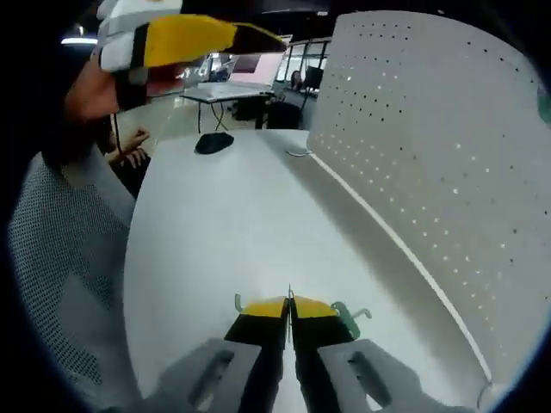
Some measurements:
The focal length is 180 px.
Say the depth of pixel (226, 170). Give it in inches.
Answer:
I'd say 12.7 in.
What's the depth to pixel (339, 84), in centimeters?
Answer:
I'd estimate 28.7 cm.
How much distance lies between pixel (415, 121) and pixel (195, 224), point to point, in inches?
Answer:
Approximately 13.0 in.
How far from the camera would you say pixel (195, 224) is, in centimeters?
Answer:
Around 21.8 cm.
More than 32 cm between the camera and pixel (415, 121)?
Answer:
No.
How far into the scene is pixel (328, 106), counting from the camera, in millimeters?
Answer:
The depth is 334 mm.
